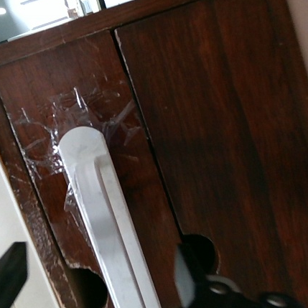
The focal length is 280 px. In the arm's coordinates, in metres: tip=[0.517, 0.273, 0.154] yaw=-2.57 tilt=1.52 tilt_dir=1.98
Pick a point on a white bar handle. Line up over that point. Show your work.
White bar handle: at (106, 213)
Where the gripper would land: (100, 234)
Gap right in the picture ≈ -0.011 m (as if seen from straight overhead; perspective puts the point's pixel right of the landing spot)
Gap up in the picture ≈ 0.003 m
Picture right, in the arm's axes = (cos(yaw), sin(yaw)) = (cos(-2.57), sin(-2.57)) = (-0.841, -0.541)
Picture up, in the arm's axes = (-sin(yaw), cos(yaw)) = (0.541, -0.841)
Move = gap right × picture right + gap up × picture up = -0.011 × (-0.841, -0.541) + 0.003 × (0.541, -0.841) = (0.011, 0.003) m
New position = tip + move = (0.517, 0.273) + (0.011, 0.003) = (0.528, 0.276) m
Distance to move = √(0.011² + 0.003²) = 0.011 m
Already lined up (within 0.02 m)? 0.011 < 0.02, so yes
